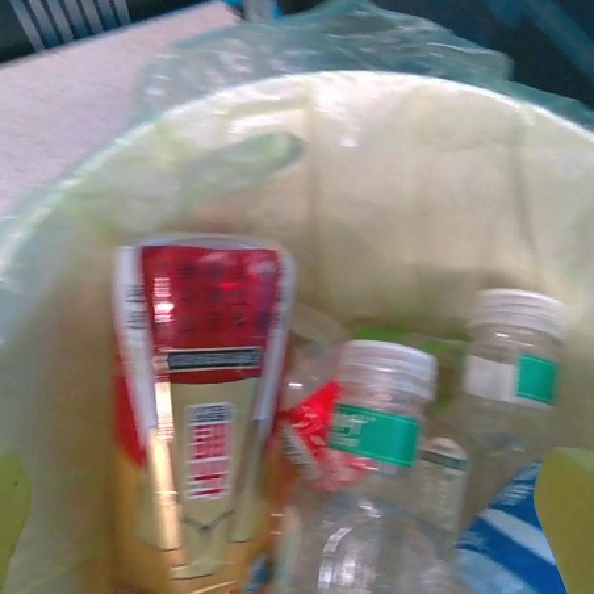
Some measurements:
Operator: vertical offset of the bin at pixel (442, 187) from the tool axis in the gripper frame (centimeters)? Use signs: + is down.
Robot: -0.8
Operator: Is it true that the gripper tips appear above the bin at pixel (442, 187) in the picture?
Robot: No
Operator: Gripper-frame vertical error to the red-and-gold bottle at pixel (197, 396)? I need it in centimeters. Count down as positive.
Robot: 4.2
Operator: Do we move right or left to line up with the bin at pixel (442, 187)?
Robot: right
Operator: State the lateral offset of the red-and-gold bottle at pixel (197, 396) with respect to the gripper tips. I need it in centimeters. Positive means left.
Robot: 2.8
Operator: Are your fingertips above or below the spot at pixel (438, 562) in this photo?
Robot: Above
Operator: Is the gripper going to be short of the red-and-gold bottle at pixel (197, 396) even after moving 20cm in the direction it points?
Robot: No
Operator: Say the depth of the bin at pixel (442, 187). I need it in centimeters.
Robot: 23.5
